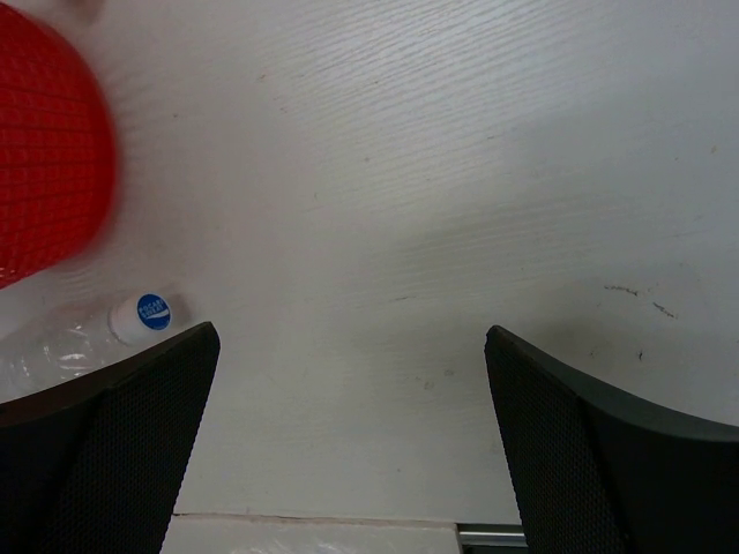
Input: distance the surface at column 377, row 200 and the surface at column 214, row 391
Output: 18.9 centimetres.
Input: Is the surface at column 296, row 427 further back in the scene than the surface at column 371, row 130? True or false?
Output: True.
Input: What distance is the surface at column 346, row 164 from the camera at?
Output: 25.2 centimetres.
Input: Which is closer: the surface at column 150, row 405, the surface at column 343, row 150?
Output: The surface at column 150, row 405.
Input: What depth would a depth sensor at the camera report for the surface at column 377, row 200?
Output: 25.2 centimetres.
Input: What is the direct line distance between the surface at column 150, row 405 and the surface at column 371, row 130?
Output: 18.4 centimetres.
